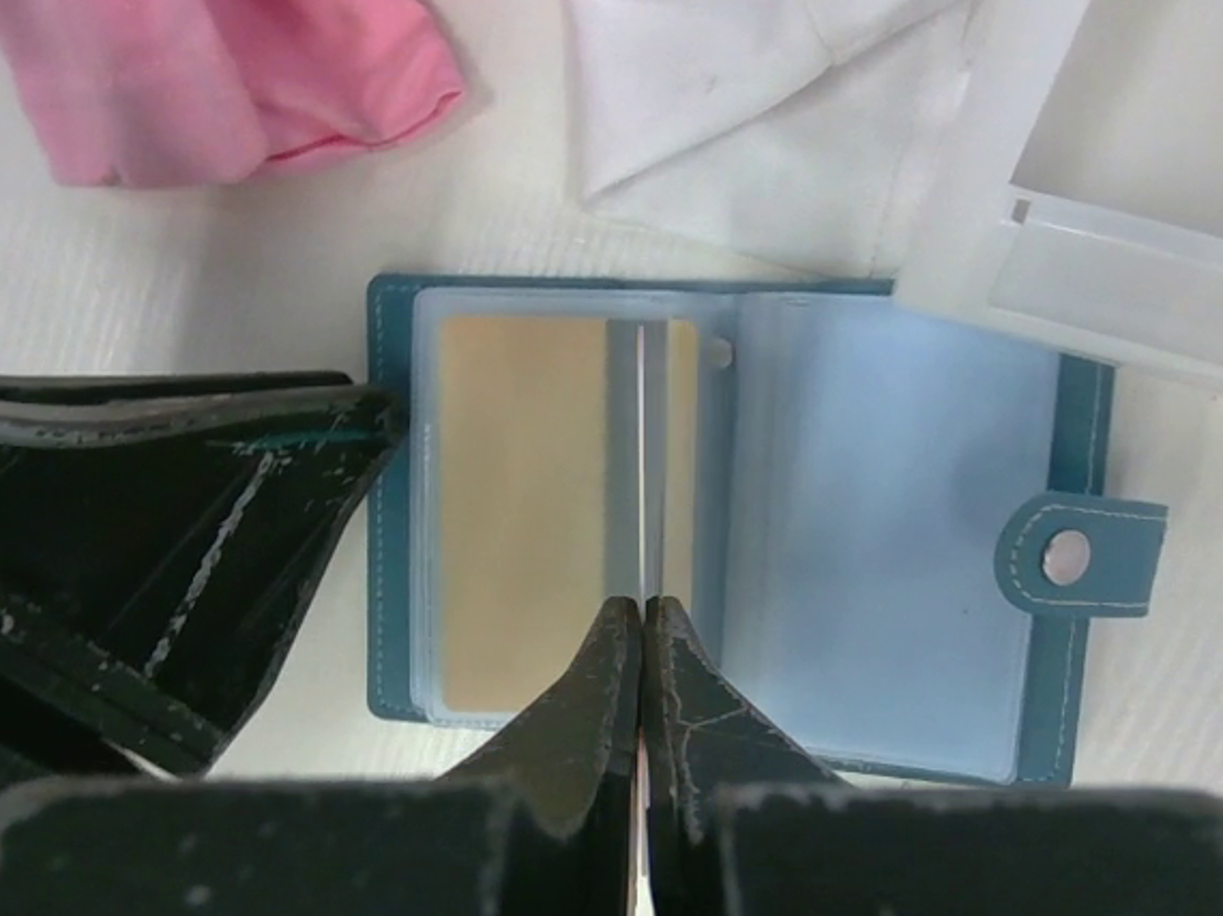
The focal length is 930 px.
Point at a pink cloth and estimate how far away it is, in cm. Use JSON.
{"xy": [185, 86], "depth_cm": 17.4}
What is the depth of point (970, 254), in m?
0.152
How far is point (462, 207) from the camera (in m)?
0.207
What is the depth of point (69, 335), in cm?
22.7
